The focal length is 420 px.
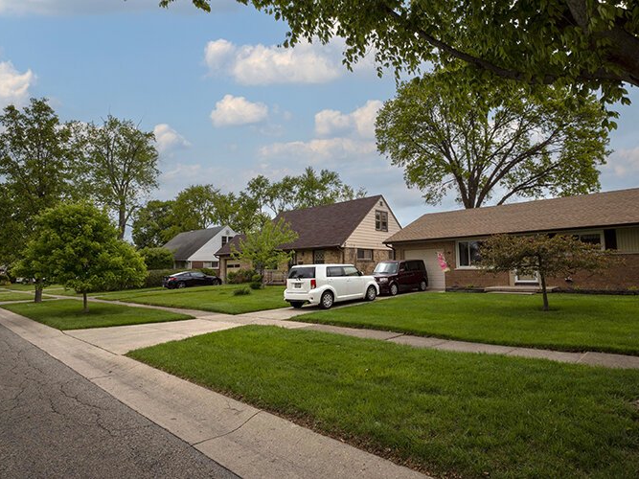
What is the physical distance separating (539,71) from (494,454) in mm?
4449

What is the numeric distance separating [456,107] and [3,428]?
7.82 meters

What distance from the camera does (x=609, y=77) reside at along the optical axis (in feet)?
16.2

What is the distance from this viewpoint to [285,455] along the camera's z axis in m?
3.77

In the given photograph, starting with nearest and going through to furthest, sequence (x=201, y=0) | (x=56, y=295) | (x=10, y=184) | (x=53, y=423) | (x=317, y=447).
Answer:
(x=317, y=447) → (x=53, y=423) → (x=201, y=0) → (x=10, y=184) → (x=56, y=295)

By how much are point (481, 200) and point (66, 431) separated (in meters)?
36.7

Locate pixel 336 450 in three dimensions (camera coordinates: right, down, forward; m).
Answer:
(0.16, 1.94, 3.82)

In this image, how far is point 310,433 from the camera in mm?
4202

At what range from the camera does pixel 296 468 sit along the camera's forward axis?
3.52 m

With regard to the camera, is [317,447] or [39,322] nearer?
[317,447]

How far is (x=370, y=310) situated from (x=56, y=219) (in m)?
12.6

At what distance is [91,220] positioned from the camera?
16.2 metres

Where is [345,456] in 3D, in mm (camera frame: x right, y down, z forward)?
(229, 1932, 3701)

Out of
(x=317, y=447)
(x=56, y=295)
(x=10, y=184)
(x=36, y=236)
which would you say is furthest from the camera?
(x=56, y=295)

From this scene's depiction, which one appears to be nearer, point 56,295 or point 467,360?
point 467,360

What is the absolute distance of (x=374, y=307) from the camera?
14052 mm

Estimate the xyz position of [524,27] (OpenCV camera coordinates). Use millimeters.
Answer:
(2355, -2439, 4828)

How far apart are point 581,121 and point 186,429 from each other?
34.6 meters

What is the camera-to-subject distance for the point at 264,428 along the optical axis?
14.4 feet

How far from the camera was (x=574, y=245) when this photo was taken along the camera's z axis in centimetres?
1180

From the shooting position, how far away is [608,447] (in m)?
3.53

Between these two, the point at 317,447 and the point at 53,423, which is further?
the point at 53,423

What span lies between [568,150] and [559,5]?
3165 cm
